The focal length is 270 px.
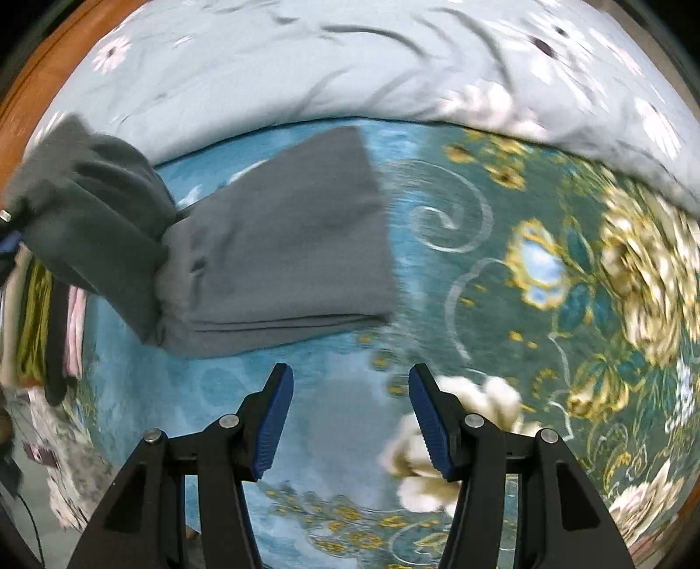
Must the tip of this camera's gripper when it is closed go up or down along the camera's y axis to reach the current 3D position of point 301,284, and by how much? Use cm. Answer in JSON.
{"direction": "up", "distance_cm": 4.9}

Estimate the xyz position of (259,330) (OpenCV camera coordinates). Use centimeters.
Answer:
(-8.4, 3.0, 24.5)

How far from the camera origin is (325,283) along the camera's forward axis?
230mm

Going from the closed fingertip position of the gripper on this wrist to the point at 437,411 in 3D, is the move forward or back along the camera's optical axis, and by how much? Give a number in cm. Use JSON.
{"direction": "back", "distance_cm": 5.0}

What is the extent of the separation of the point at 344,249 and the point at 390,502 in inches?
9.80

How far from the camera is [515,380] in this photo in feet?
0.637

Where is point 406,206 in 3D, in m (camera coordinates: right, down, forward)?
(0.055, -0.086, 0.234)

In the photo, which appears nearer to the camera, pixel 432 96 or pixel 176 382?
pixel 432 96

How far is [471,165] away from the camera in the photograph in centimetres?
22.2

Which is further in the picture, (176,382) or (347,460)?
(176,382)

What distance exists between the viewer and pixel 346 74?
8.71 inches

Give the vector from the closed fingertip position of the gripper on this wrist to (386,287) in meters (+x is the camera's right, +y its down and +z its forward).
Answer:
(0.032, -0.046, 0.096)

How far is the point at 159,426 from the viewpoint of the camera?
0.280 m

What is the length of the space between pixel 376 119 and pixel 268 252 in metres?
0.190

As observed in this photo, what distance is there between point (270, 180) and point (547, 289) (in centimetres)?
27.6

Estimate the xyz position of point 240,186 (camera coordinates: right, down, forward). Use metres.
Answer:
(-0.105, -0.111, 0.232)

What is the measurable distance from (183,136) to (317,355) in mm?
362

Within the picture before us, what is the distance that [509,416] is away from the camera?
0.191 m

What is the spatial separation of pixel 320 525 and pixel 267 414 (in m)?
0.255

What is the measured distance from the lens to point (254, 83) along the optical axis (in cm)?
25.4

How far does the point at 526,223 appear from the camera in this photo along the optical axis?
8.05 inches

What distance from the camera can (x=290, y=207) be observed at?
0.742 feet

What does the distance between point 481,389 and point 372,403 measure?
0.098 metres

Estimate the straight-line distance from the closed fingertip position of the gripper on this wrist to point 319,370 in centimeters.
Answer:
11.4
